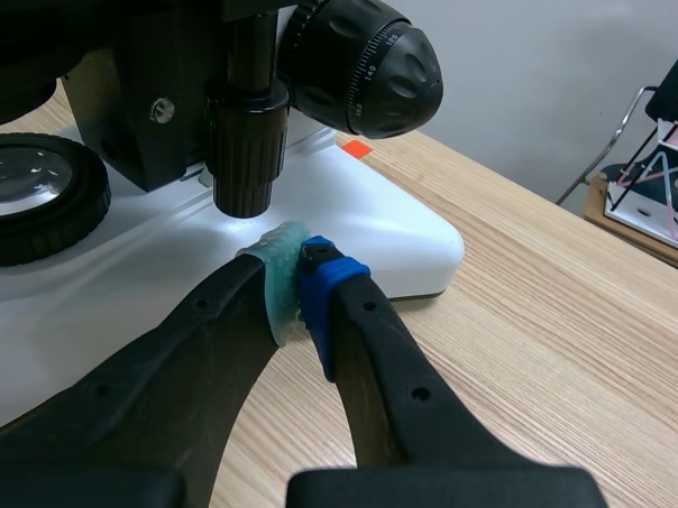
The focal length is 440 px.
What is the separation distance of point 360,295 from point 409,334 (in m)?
0.016

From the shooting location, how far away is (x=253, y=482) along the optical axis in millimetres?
183

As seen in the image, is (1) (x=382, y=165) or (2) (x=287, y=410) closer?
(2) (x=287, y=410)

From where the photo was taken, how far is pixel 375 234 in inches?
9.05

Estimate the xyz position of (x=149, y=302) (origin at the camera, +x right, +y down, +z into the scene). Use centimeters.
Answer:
(-7.4, 1.9, 17.1)

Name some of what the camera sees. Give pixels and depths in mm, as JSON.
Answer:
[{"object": "stage knob", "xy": [248, 147], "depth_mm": 142}]

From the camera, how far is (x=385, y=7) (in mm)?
170

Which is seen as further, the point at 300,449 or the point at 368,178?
the point at 368,178

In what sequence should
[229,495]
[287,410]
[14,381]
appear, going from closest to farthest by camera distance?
[14,381], [229,495], [287,410]

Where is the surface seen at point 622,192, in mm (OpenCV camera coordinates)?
(607, -132, 925)

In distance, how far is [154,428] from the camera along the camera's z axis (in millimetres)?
69

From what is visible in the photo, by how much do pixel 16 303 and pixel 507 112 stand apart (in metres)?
1.209

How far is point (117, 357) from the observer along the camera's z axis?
0.073m

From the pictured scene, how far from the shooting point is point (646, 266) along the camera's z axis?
32.9 centimetres

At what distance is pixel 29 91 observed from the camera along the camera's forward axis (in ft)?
0.367

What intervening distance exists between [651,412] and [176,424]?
0.266 m

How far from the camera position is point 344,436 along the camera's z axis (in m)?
0.202

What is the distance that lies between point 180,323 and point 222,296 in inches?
0.46
